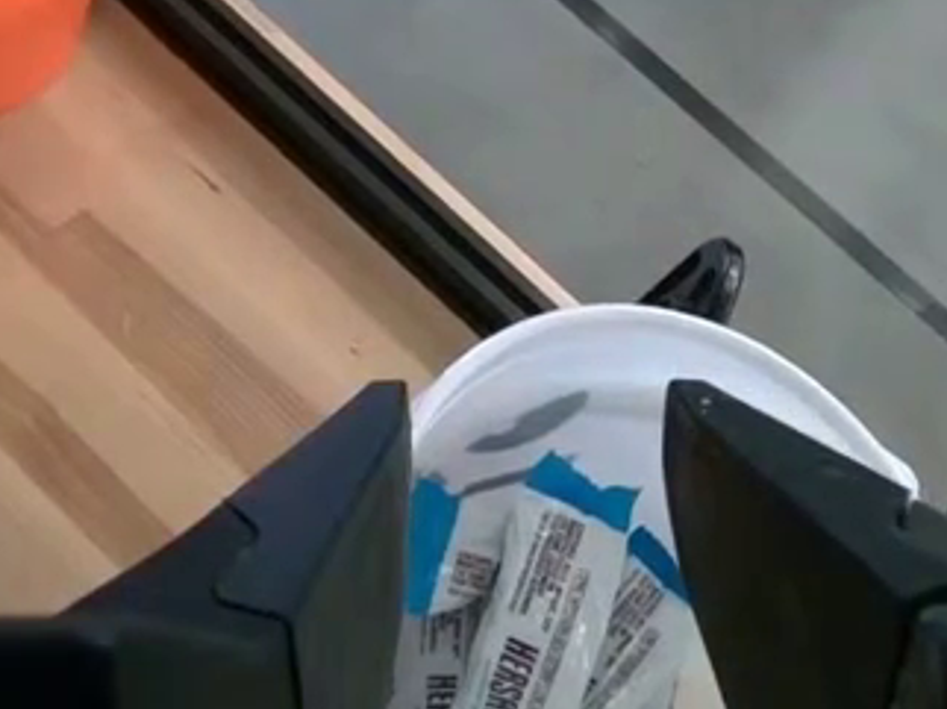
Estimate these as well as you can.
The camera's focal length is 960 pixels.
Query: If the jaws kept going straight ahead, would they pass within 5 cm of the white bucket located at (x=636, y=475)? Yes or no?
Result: No.
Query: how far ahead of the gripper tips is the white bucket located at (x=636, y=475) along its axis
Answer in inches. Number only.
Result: 5.1
